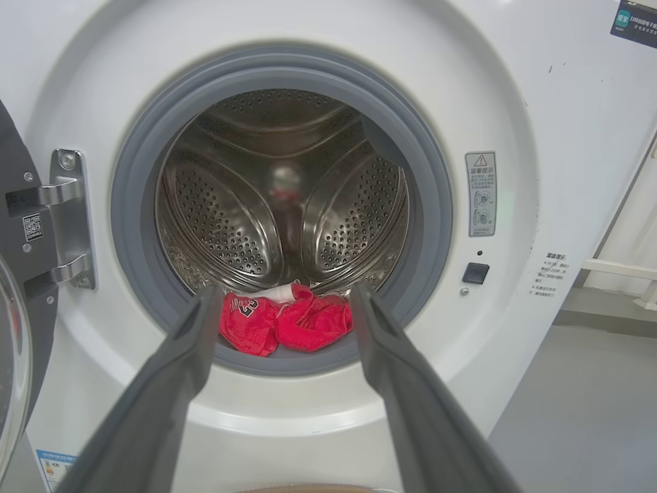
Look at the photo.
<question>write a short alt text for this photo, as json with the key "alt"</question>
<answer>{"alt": "gripper jaws in front of an open front-loading washing machine with red fabric inside"}</answer>
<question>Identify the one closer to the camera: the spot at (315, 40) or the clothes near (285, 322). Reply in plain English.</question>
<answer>Looks like the spot at (315, 40).</answer>
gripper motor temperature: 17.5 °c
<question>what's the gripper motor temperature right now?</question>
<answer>17.5 °c</answer>
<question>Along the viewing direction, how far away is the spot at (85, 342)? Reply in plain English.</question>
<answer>33 cm or so.</answer>
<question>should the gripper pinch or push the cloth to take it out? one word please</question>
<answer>pinch</answer>
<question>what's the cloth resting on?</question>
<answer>it's resting at the bottom of the round opening of a washing machine, on the rubber seal and drum.</answer>
